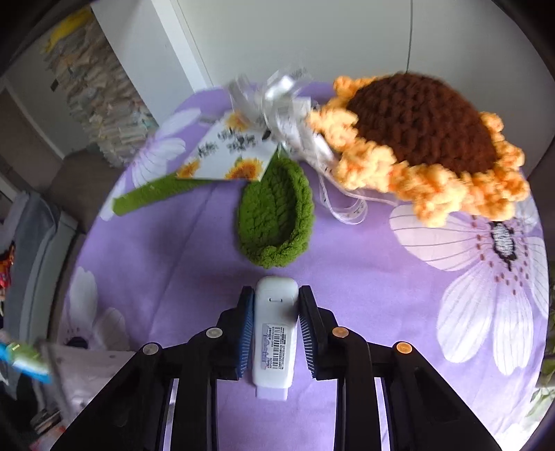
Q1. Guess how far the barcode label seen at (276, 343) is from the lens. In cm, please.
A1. 10.8 cm.

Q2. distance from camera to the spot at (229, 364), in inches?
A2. 2.5 in.

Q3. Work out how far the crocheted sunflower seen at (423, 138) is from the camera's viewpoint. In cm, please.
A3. 10.0 cm.

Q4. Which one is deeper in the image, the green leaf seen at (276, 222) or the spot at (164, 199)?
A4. The spot at (164, 199).

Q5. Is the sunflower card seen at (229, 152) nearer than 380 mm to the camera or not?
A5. Yes.

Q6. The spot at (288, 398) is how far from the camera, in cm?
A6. 11.1 cm.

